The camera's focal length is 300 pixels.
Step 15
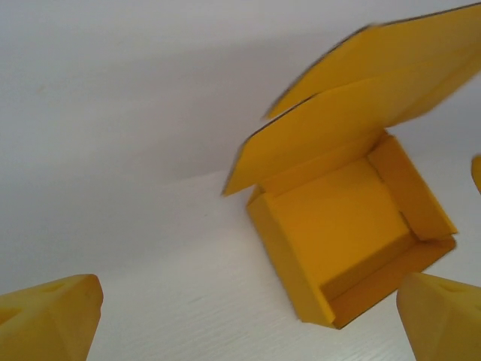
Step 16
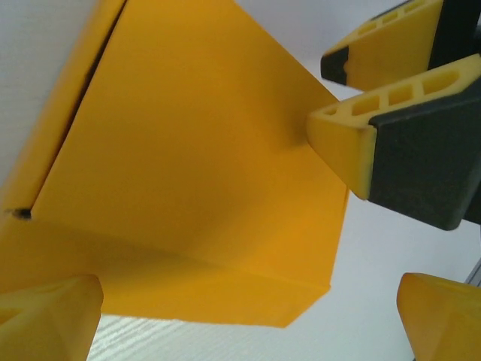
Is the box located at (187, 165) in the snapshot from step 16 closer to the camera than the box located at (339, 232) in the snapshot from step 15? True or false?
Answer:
true
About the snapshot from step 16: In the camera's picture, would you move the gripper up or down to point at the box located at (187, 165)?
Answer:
up
